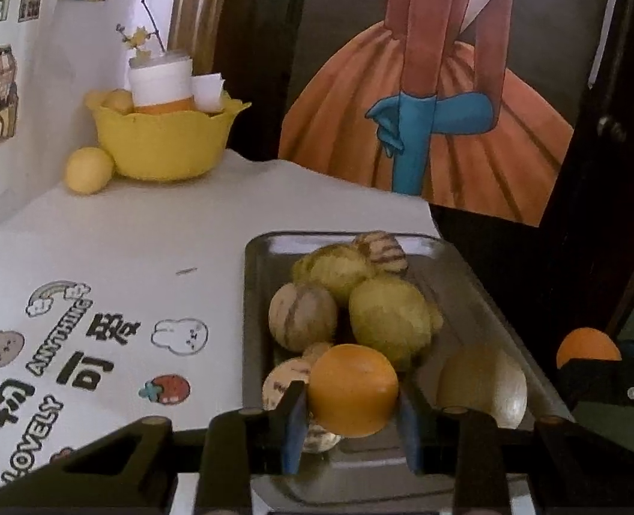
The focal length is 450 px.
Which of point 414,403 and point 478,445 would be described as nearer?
point 478,445

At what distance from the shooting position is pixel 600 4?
0.674m

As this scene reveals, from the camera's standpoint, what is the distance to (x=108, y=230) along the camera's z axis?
1.352 feet

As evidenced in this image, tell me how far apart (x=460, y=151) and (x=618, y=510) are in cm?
87.8

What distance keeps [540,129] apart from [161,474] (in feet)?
3.083

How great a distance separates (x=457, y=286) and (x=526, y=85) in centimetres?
60.9

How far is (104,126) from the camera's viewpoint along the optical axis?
0.473 metres

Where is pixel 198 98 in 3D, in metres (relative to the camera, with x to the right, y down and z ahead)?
(-0.159, -0.211, 0.552)

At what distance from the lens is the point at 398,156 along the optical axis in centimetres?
87.1

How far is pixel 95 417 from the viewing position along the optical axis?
0.218 m

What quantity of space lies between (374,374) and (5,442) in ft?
0.671

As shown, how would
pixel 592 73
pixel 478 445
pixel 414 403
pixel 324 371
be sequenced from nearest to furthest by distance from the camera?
pixel 478 445 → pixel 414 403 → pixel 324 371 → pixel 592 73

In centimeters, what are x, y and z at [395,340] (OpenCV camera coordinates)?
(4.9, 5.1, 27.1)

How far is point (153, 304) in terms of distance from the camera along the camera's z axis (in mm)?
321

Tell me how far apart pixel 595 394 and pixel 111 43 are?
66.0cm

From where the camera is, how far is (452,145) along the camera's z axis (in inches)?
33.44

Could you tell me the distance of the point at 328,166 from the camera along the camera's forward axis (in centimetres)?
89.6

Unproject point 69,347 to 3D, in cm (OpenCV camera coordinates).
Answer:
(-16.6, 5.7, 26.1)

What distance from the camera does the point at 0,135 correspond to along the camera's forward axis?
0.350 metres

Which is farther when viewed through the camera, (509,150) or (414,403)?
(509,150)

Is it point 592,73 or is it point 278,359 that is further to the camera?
point 592,73

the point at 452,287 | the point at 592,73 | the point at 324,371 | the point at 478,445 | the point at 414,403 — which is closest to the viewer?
the point at 478,445

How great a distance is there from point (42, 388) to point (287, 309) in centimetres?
16.8
